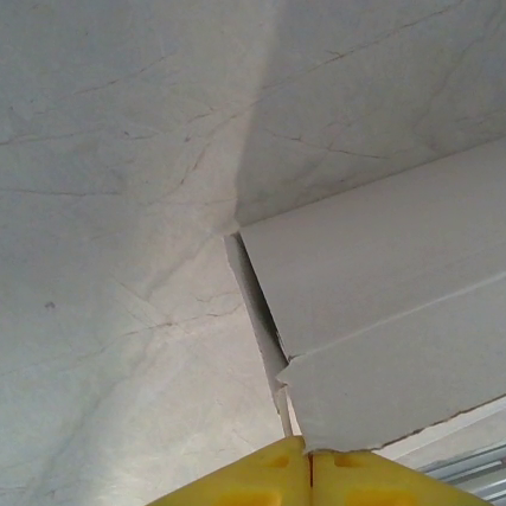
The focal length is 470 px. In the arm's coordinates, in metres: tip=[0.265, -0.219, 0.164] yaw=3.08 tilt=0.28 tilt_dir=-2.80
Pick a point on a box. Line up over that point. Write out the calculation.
Box: at (431, 293)
Where the gripper would land: (234, 262)
Error right in the picture ≈ 0.035 m
Error up in the picture ≈ 0.025 m (as if seen from straight overhead; perspective puts the point's pixel below the landing spot)
Picture right, in the arm's axes = (cos(yaw), sin(yaw)) = (cos(3.08), sin(3.08)) = (-0.998, 0.062)
Picture up, in the arm's axes = (-sin(yaw), cos(yaw)) = (-0.062, -0.998)
Move = error right * picture right + error up * picture up = 0.035 * (-0.998, 0.062) + 0.025 * (-0.062, -0.998) = (-0.036, -0.023) m
Target = tip + move = (0.265, -0.219) + (-0.036, -0.023) = (0.229, -0.242) m
Distance to move = sqrt((-0.036)^2 + (-0.023)^2) = 0.043 m
Lined up before the move (within 0.02 m)? 0.043 >= 0.02, so no
